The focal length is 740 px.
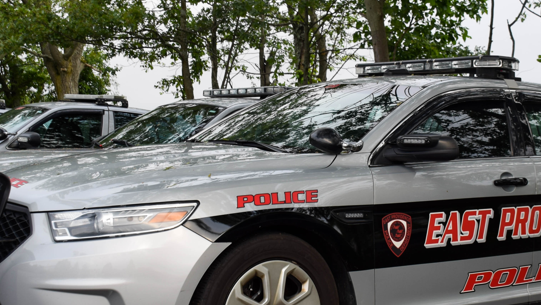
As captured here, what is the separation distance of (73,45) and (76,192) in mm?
14659

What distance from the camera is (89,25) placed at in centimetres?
1588

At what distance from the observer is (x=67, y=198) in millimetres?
3365

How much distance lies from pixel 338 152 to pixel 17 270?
1.64m

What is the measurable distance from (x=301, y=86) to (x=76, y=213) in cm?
234

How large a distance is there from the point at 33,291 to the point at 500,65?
3.18 meters

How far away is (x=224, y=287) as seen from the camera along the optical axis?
10.9 feet

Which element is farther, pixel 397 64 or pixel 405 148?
pixel 397 64

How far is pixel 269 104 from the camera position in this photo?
5151 millimetres

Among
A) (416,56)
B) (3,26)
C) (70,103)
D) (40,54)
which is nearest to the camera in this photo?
(70,103)

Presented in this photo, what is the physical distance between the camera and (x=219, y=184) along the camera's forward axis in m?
3.46

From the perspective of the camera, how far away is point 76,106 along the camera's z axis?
918 centimetres

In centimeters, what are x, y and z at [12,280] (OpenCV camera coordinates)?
(-113, 56, 332)

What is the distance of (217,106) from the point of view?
835 centimetres

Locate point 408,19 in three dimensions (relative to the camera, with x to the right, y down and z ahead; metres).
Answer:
(2.30, -2.21, 12.31)

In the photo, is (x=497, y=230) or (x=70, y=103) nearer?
(x=497, y=230)

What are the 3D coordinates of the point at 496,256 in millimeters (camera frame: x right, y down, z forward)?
(1291, 594, 4157)

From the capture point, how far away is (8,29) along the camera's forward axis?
17617 millimetres

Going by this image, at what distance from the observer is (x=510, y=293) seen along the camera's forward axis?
4.23m

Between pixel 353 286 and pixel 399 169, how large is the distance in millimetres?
682

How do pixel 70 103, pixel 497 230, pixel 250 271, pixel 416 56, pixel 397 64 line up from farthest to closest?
pixel 416 56
pixel 70 103
pixel 397 64
pixel 497 230
pixel 250 271

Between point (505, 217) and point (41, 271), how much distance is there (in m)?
2.51

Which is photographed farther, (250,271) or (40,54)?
(40,54)
